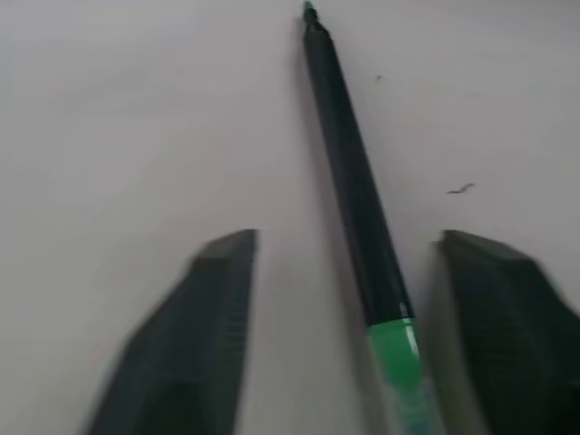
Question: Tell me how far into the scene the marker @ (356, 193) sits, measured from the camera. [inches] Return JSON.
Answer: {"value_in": 4.0}

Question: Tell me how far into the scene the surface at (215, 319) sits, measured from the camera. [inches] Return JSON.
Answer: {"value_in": 2.8}

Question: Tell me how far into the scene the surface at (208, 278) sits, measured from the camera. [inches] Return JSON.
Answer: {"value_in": 3.2}

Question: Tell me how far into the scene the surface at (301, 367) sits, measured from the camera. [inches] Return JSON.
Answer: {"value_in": 3.8}

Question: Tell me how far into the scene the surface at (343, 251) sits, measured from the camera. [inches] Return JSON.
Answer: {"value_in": 4.2}

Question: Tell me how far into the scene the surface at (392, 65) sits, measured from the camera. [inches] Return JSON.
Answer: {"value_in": 5.1}

